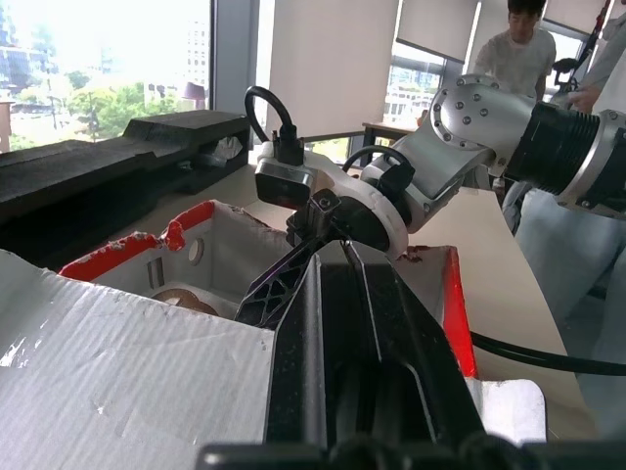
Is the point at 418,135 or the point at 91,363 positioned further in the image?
the point at 418,135

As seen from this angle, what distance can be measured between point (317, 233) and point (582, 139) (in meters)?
0.178

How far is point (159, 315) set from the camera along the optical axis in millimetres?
127

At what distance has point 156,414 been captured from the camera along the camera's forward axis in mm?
107

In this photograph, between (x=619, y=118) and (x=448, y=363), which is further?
(x=619, y=118)

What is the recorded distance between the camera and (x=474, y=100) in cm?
25.0

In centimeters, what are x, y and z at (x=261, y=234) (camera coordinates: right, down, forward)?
(-3.8, -0.2, 28.3)

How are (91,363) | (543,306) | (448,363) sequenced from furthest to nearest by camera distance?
(543,306)
(91,363)
(448,363)

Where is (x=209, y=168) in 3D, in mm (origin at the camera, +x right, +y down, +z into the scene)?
(-169, -111, 630)

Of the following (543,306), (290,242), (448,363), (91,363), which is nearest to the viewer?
(448,363)

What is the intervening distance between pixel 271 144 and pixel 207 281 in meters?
0.121

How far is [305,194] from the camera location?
0.806 ft

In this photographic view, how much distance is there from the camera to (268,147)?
250 millimetres

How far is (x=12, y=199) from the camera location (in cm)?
28.4

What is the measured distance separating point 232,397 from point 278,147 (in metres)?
0.166

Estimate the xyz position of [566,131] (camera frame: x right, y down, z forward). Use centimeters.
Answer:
(15.9, -6.6, 23.9)

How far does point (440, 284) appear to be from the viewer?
0.273 metres

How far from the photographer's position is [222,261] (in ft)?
0.989

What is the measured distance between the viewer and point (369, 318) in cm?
6.4

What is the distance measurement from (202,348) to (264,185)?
0.494 ft

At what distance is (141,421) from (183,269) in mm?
174

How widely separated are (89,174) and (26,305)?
26.5cm
